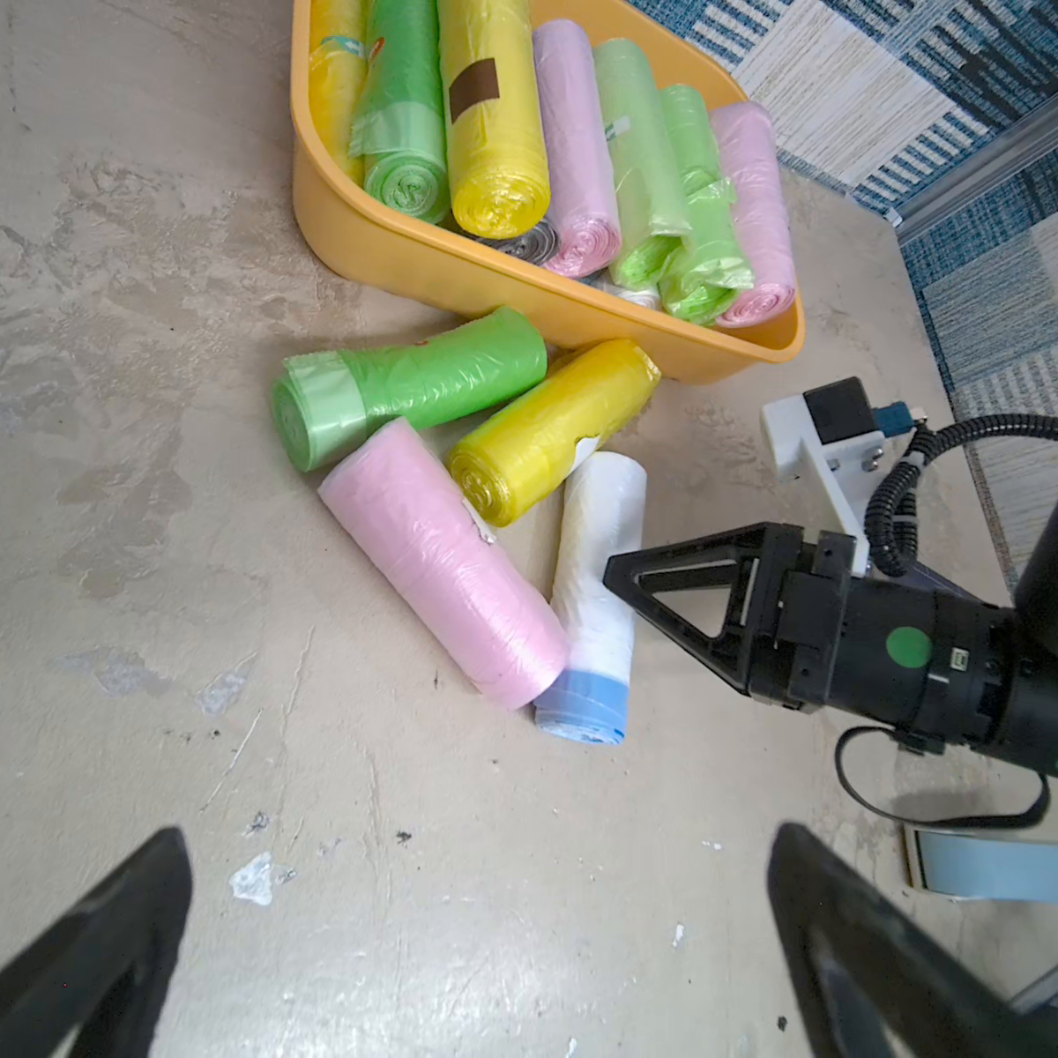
Query: Sweeping your eyes left to right across the picture, which one do you see second, the yellow roll @ (520, 453) or the green plastic roll @ (344, 391)?
Result: the yellow roll
Query: If the green plastic roll @ (344, 391) were stacked directly on top of the yellow roll @ (520, 453), which way would the green plastic roll @ (344, 391) have to shift sideways in the image: right or left?
Result: right
